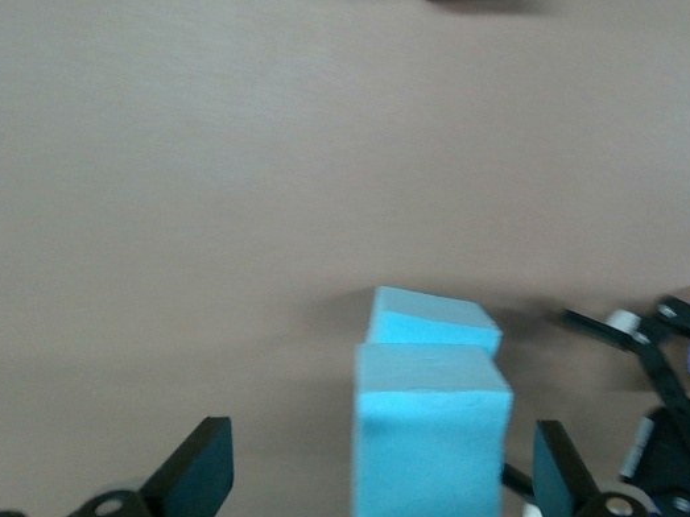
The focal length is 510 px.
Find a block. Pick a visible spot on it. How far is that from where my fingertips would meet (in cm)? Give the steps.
Where the fingertips would meet: at (385, 431), depth ≈ 16.4 cm
Block: at (432, 404), depth ≈ 18.8 cm
Forward = object depth − fingertip depth = 18.8 − 16.4 = 2.4 cm
Right of the fingertips ≈ 1.6 cm
Down from the fingertips ≈ -0.1 cm
Total distance = √(forward² + right² + down²) = √(2.4² + 1.6² + (-0.1)²) = 2.9 cm
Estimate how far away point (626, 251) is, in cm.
33.2
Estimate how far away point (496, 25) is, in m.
0.306
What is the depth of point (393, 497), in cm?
19.2
